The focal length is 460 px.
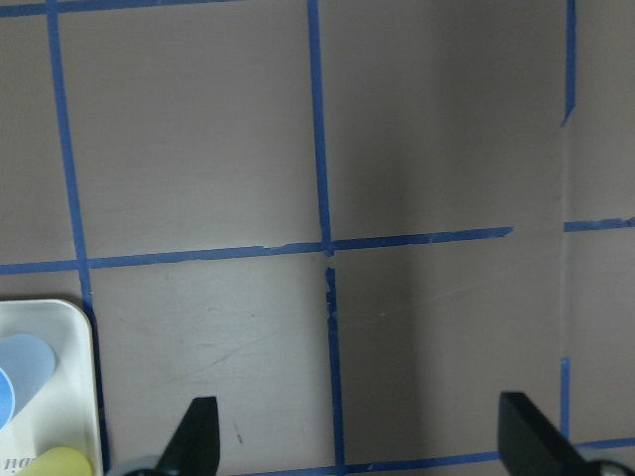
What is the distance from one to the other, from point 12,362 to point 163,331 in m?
0.128

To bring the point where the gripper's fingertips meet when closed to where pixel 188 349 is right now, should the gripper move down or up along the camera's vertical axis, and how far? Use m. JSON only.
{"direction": "down", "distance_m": 0.054}

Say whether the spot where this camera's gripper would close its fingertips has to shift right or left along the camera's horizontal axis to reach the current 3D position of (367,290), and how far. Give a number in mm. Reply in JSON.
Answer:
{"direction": "right", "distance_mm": 35}

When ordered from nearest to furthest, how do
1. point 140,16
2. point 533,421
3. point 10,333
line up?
1. point 533,421
2. point 140,16
3. point 10,333

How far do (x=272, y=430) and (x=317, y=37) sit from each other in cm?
39.6

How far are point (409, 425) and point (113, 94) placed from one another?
44.4 centimetres

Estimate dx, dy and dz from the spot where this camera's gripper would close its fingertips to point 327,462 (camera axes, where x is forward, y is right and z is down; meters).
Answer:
(0.327, -0.004, 0.179)

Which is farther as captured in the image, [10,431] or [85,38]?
[10,431]

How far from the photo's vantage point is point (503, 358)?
1.573 ft

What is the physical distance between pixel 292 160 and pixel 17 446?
0.407m

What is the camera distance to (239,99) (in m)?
0.437

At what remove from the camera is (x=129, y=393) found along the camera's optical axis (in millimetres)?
470

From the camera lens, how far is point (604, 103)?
44.9cm

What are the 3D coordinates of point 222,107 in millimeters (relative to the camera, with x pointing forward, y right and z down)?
(437, -93, -126)

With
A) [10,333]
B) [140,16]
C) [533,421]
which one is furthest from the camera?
[10,333]

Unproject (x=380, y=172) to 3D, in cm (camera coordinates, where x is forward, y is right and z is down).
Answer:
(45.0, 5.9, -6.6)

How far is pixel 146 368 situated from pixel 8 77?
1.008ft

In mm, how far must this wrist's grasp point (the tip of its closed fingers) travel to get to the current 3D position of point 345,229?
304

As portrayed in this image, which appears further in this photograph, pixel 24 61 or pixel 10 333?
pixel 10 333

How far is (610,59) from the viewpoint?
0.443m

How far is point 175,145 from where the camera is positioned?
0.440m

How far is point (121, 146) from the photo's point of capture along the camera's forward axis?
43.9 cm

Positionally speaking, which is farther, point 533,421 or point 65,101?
point 65,101

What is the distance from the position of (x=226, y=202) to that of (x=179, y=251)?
0.222 feet

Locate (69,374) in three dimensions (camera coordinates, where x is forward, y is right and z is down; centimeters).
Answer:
(46.2, -25.2, 13.5)

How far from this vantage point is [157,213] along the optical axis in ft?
1.471

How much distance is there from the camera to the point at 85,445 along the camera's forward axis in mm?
471
